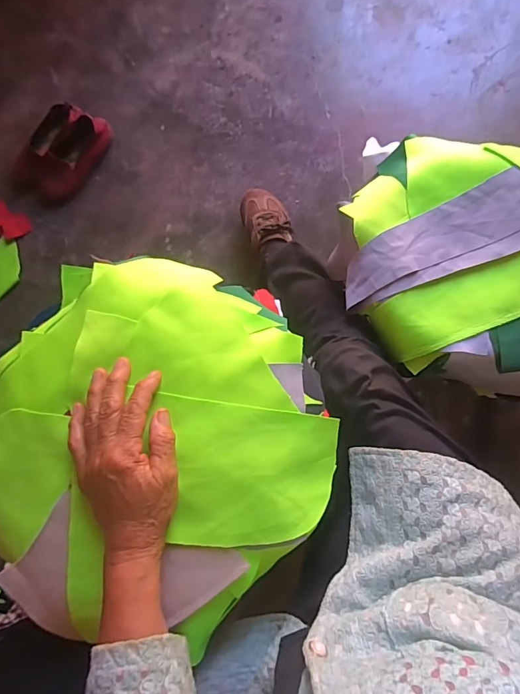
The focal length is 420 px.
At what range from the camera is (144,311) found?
1.353 feet

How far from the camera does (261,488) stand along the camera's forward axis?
384mm

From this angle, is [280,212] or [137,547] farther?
[280,212]

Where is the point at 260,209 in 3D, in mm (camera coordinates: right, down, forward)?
(3, -277, 837)

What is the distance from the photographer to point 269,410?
0.394m

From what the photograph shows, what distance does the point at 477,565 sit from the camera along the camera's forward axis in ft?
1.252

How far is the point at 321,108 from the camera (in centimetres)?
92.4

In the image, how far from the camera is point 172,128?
97.3cm

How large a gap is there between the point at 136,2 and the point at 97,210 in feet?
1.758

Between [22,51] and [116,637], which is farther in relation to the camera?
[22,51]

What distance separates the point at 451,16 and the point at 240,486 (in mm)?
1091

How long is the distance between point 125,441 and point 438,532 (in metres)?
0.309

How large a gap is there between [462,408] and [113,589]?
0.691 m

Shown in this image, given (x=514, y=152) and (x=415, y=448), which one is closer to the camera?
(x=415, y=448)

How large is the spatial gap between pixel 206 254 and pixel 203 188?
0.154 m

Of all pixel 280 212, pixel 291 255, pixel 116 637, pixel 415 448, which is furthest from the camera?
pixel 280 212

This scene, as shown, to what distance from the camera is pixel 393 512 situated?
43.1cm

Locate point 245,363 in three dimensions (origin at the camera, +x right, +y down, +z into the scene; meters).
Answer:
(-0.013, 0.016, 0.398)

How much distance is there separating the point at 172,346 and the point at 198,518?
15.8 centimetres

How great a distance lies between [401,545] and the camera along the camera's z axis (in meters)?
0.417

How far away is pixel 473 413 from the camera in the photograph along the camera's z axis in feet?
2.607

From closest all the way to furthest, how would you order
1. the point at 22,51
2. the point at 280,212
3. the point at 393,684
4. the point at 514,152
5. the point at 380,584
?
the point at 393,684 → the point at 380,584 → the point at 514,152 → the point at 280,212 → the point at 22,51

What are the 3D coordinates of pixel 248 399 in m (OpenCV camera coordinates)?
(-0.011, 0.049, 0.391)
